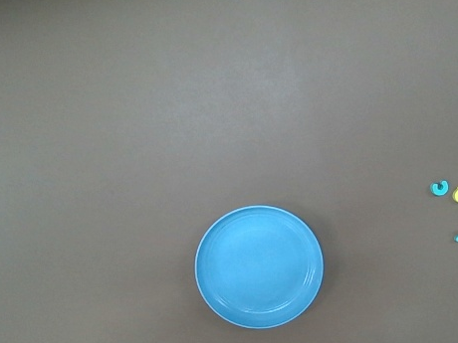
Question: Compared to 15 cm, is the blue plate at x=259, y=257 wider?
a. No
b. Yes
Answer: b. Yes

